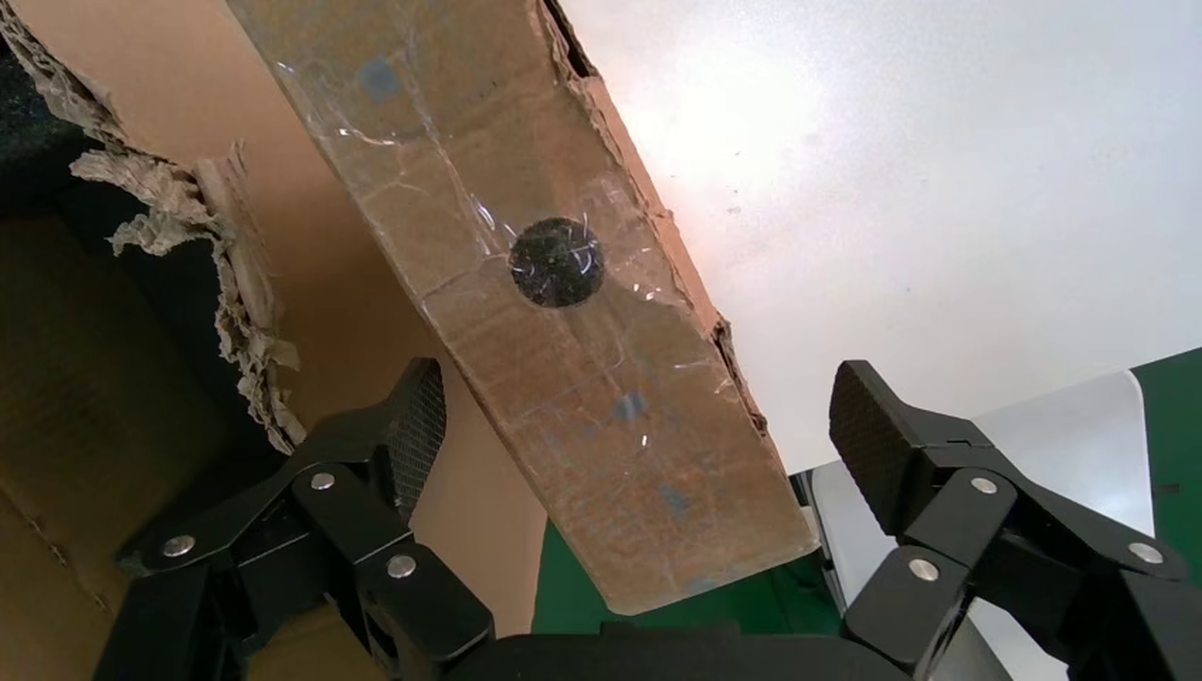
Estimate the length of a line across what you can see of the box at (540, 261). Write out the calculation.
True size ≈ 5.5 cm
Edge pixels: (434, 329), (653, 191)
Apparent size = √((653 − 434)² + (329 − 191)²) = 259 px
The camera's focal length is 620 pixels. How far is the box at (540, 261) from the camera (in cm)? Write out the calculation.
Depth = focal length × true size / apparent size = 620 × 5.5 / 259 = 13.2 cm
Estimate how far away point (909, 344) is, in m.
0.375
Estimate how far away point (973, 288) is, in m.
0.358
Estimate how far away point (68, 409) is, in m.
0.397
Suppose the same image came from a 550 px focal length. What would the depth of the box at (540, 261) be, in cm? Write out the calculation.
Depth = focal length × true size / apparent size = 550 × 5.5 / 259 = 11.7 cm
